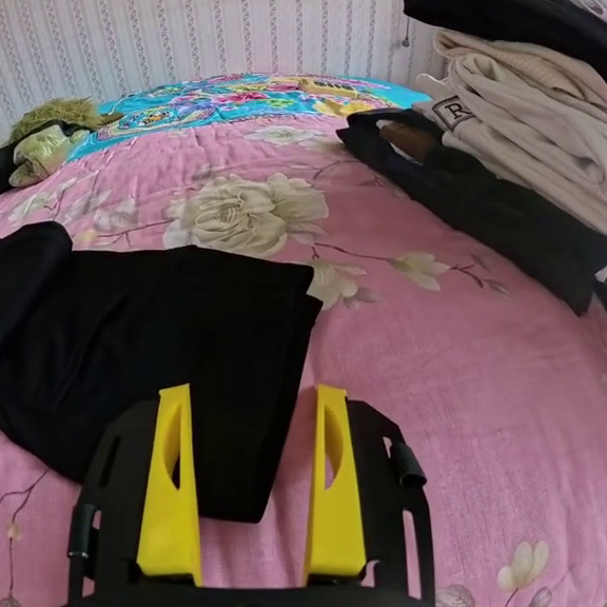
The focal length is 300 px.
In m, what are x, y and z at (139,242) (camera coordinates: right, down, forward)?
(-0.152, -0.066, 0.259)

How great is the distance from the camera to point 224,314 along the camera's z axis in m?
0.183

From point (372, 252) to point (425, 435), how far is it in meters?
0.148

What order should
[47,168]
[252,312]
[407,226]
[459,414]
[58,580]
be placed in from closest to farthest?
[58,580] < [459,414] < [252,312] < [407,226] < [47,168]

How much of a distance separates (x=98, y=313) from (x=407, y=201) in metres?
0.322

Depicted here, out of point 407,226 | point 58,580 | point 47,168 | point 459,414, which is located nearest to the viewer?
point 58,580

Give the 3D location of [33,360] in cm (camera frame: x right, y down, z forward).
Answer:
(-18.0, 2.7, 14.3)

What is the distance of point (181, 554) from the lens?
1.73 inches

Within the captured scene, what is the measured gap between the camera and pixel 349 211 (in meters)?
0.291

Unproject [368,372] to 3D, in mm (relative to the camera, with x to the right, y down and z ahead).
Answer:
(37, 37, 163)

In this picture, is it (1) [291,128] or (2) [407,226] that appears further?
(1) [291,128]

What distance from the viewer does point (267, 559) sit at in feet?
0.309

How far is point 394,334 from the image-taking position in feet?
0.602

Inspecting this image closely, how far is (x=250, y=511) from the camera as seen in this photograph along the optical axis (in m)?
0.107

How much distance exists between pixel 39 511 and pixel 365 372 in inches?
7.75

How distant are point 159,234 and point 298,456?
24.2 cm

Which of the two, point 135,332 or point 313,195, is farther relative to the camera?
point 313,195

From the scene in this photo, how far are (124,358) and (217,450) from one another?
8.3cm

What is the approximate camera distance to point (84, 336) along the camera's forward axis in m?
0.161

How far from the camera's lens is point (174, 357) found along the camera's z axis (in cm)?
15.7

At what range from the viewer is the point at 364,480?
0.072 m

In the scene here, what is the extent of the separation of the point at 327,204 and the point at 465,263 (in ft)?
0.452

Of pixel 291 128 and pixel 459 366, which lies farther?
pixel 291 128
